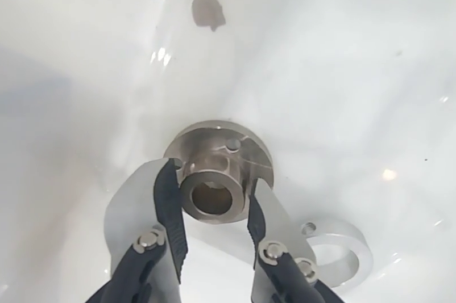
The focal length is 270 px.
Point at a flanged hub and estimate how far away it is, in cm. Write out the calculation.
Location: (218, 158)
Edge pixels: (182, 185), (268, 152)
Apparent span = sqrt((268 - 182)**2 + (185 - 152)**2) = 92 px
True span ~ 4.3 cm
Distance from the camera = focal length * true span / apparent span = 270 * 4.3 / 92 = 12.6 cm
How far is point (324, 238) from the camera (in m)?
0.144
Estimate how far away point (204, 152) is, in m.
0.127
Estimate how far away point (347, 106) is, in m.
0.116
